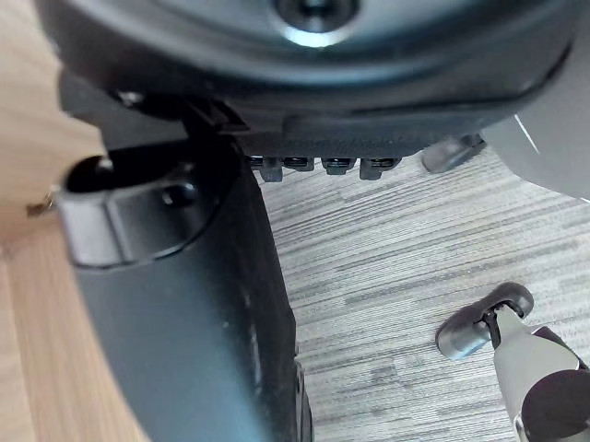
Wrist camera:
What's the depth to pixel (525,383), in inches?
Roughly 11.5 inches.
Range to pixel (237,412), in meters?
Roughly 0.064 meters.
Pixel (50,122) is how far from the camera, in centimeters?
Roughly 39.2 centimeters.
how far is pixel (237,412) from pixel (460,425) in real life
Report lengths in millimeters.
Roughly 624 millimeters.
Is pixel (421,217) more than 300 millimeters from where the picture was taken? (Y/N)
Y.
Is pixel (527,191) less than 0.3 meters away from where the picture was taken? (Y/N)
N.
